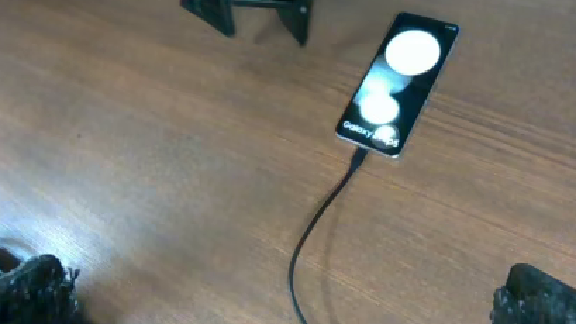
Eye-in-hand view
### Say whether the arm needs to shift left or right to align with the phone at x=378, y=121.
[A] left
[B] right
B

### Along the gripper's pointing direction, how far is the fingertip plane from the phone at x=378, y=121?
[A] 53.2 centimetres
[B] 34.8 centimetres
B

